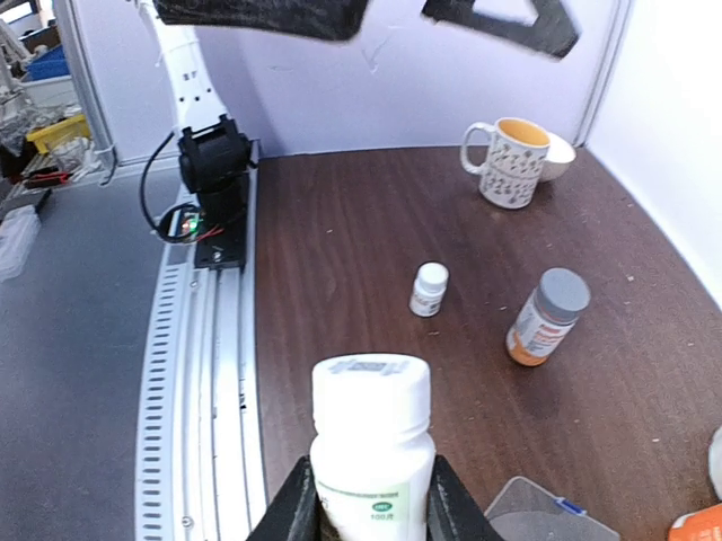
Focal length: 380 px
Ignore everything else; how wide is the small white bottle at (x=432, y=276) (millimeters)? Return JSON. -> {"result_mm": 33}
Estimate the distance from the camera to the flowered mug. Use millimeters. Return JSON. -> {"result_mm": 517}
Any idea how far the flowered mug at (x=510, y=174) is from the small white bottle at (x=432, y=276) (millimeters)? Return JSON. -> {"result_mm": 237}
